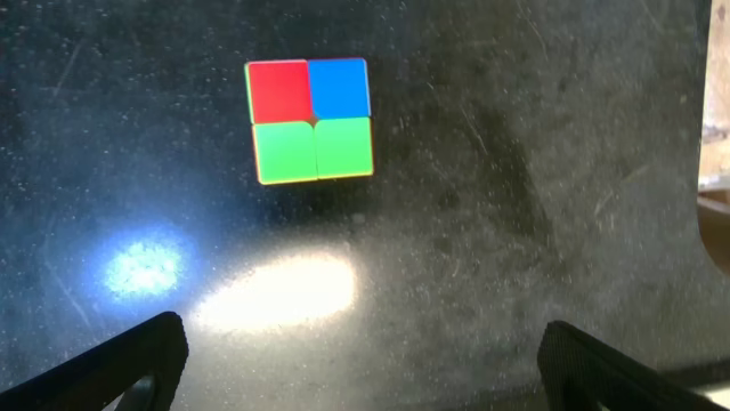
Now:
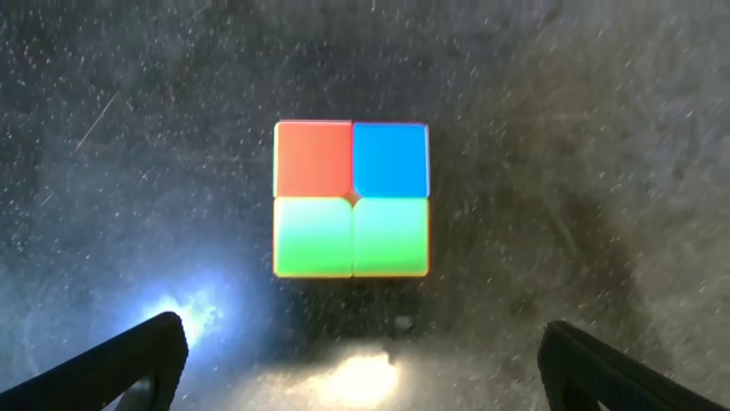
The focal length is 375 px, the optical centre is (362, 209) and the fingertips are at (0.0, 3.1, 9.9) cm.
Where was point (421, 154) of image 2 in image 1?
[362, 83]
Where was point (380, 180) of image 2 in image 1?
[333, 106]
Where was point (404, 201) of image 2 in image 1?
[352, 120]
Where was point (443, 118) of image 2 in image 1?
[379, 49]
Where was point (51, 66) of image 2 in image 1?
[8, 15]
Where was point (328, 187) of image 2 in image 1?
[293, 113]
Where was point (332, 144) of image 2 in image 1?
[293, 79]
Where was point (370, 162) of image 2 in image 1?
[323, 91]
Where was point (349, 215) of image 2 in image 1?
[311, 134]
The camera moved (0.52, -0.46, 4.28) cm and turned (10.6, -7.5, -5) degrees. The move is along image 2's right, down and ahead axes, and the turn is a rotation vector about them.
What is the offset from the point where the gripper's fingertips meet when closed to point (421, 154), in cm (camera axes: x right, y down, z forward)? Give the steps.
In image 1: (362, 83)
Lens distortion: small
Corrected for the turn = (362, 83) rotated by (-10.6, 7.5, 5) degrees = (418, 158)
Disparity in y = 158 − 154 = 4 px, too small to triangulate
Estimated depth ≈ 12.2 cm
Right of the camera = (x − centre x) × depth / focal length = (421 − 362) × 12.2 / 375 = 1.9 cm
Down from the camera = (y − centre y) × depth / focal length = (154 − 209) × 12.2 / 375 = -1.8 cm
From the fingertips = (right, down, depth) − fingertips = (1.9, -1.8, 12.2) − (0.0, 3.1, 9.9) = (1.9, -4.9, 2.3) cm
Between the fingers? no
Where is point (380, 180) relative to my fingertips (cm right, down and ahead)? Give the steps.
In image 1: (333, 106)
Lens distortion: small
Corrected for the turn = (333, 106) rotated by (-10.6, 7.5, 5) degrees = (388, 178)
Disparity in x = 388 − 380 = 8 px, too small to triangulate
Estimated depth ≈ 12.1 cm
Right of the camera = (x − centre x) × depth / focal length = (380 − 362) × 12.1 / 375 = 0.6 cm
Down from the camera = (y − centre y) × depth / focal length = (180 − 209) × 12.1 / 375 = -0.9 cm
From the fingertips = (right, down, depth) − fingertips = (0.6, -0.9, 12.1) − (0.0, 3.1, 9.9) = (0.6, -4.0, 2.2) cm
Between the fingers? no
